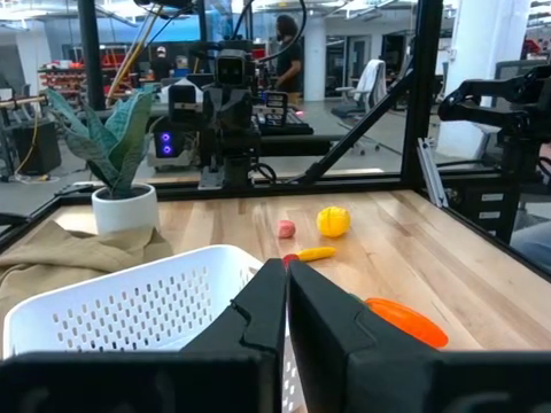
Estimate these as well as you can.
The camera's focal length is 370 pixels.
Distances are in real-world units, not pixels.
**Question:** Determine the distance from pixel (x=336, y=39) to pixel (x=67, y=293). Tell me briefly.
**Answer:** As the crow flies, pixel (x=336, y=39) to pixel (x=67, y=293) is 4.192 m.

**Question:** Which is the more faraway one, pixel (x=385, y=234) or pixel (x=410, y=157)? Answer in a sentence.
**Answer:** Of pixel (x=385, y=234) and pixel (x=410, y=157), the more remote from the camera is pixel (x=410, y=157).

**Question:** Has pixel (x=307, y=145) got more than 0.6 m of space between it and the camera? (yes/no)
**Answer:** yes

**Question:** Check which of pixel (x=67, y=293) and pixel (x=336, y=39) is farther from the camera. Answer in a sentence.
**Answer:** Looking at pixel (x=67, y=293) and pixel (x=336, y=39), the one further back is pixel (x=336, y=39).

**Question:** In this picture, how far from the camera is pixel (x=25, y=254)? Tell me briefly.
**Answer:** The range from the camera to pixel (x=25, y=254) is 0.396 m.

**Question:** Give me the range from the camera to pixel (x=424, y=31). Answer in a sentence.
**Answer:** Seen from the camera, pixel (x=424, y=31) lies at a depth of 0.685 m.

